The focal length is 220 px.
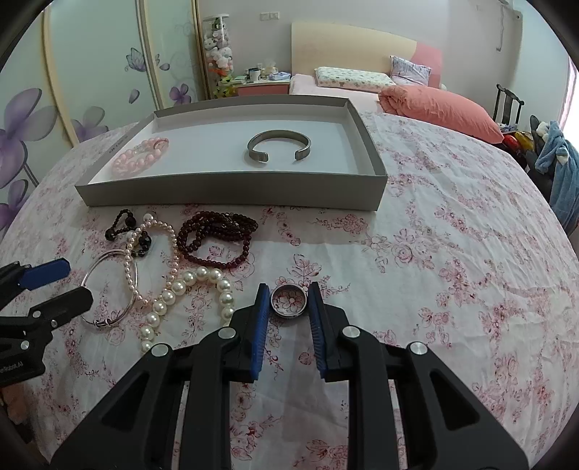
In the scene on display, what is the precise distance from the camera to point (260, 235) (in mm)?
157

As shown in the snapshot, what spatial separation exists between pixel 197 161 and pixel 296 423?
0.247m

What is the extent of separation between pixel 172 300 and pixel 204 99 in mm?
2349

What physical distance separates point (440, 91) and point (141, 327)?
1.492 metres

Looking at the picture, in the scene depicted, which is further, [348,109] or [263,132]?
[348,109]

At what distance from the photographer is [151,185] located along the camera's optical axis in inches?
6.29

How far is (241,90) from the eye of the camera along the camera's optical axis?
1.591 meters

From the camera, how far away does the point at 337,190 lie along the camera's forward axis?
0.508ft

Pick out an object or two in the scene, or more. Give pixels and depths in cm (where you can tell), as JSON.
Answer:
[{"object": "small silver ring", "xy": [289, 302]}, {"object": "flowered cloth", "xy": [452, 253], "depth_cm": 14.2}]

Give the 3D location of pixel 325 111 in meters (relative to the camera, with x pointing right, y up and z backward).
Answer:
(0.053, 0.178, -0.283)

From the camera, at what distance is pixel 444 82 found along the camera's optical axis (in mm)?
1488

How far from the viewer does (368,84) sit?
4.389ft

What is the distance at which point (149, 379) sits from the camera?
4.8 centimetres

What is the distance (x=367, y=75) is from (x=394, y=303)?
6.447 ft

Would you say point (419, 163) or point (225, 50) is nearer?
point (419, 163)

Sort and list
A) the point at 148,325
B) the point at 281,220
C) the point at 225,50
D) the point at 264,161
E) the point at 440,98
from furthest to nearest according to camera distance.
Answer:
the point at 225,50 > the point at 440,98 > the point at 264,161 > the point at 281,220 > the point at 148,325

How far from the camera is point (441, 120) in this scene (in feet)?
2.642

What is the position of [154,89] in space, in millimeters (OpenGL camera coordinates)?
(-929, 1005, -1084)
